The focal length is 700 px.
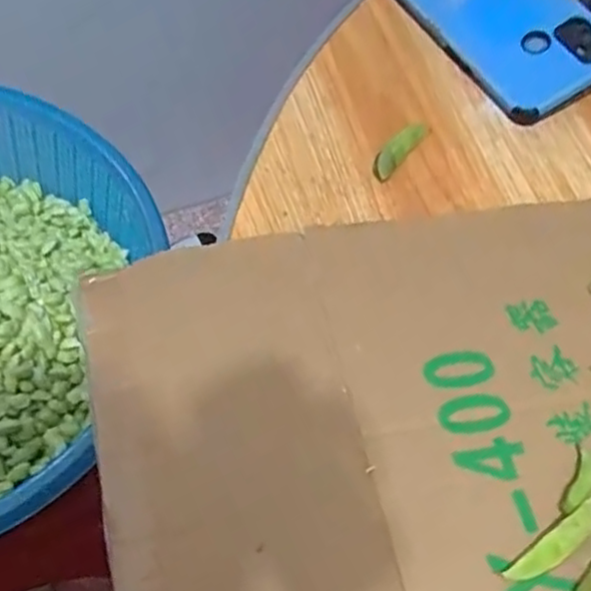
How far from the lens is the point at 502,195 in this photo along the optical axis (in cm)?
41.7

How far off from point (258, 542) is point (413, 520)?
6.8cm

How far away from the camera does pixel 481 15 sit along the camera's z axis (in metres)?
0.480

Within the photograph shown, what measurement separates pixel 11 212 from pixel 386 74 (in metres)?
0.348

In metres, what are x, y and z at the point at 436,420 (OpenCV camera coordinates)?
(0.065, 0.058, 0.318)

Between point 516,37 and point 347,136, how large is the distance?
130mm

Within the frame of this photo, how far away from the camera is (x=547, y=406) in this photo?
1.090 ft

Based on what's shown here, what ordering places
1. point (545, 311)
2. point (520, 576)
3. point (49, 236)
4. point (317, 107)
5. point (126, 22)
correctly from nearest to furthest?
point (520, 576) < point (545, 311) < point (317, 107) < point (49, 236) < point (126, 22)

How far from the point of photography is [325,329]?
34.1 cm

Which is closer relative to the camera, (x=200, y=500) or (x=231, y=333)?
(x=200, y=500)

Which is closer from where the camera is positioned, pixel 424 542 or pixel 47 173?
pixel 424 542

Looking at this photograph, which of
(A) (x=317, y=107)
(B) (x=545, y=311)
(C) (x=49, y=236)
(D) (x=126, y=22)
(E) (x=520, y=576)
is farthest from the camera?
(D) (x=126, y=22)

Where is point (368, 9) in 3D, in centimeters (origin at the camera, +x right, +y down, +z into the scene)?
(4.7, -18.2, 49.0)

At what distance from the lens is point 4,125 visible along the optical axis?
1.967 ft

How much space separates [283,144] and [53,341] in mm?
216

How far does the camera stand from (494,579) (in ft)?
0.925

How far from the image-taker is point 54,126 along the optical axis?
60.7 centimetres

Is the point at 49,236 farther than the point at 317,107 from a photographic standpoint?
Yes

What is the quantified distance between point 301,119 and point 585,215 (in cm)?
16.9

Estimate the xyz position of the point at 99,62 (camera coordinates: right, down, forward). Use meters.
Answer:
(-0.339, -0.394, 1.270)

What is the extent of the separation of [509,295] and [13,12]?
39.75 inches

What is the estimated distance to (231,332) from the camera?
1.075ft

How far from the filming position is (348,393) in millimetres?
325
